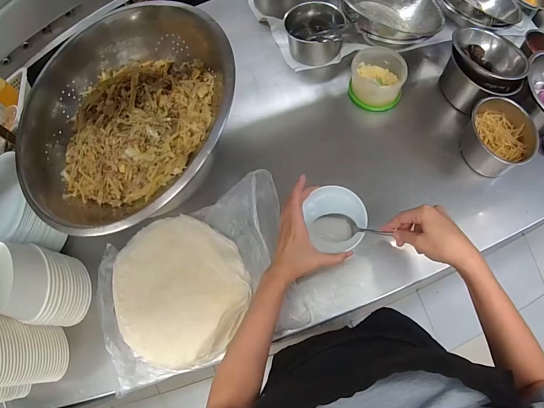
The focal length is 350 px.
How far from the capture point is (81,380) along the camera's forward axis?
57.5 cm

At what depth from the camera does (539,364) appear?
0.29 metres

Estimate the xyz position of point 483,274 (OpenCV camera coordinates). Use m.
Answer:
(0.245, 0.080, 0.348)

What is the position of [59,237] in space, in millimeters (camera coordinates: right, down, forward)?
(-436, 56, 612)

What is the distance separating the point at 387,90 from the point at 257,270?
40.9cm

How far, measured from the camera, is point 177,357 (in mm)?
535

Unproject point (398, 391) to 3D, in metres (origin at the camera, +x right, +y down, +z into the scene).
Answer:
(0.091, 0.141, 0.222)

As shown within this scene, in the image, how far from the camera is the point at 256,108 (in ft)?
2.22

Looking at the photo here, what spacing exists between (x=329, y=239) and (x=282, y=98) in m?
0.32

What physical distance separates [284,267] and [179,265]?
0.626ft

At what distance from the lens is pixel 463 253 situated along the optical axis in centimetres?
35.9

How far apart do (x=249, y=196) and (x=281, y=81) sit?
0.28m

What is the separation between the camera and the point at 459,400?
19.7 cm

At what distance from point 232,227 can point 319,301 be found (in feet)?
0.62

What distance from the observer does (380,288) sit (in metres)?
0.54

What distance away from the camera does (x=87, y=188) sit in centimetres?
49.9

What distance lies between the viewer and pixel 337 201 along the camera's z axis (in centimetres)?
53.1
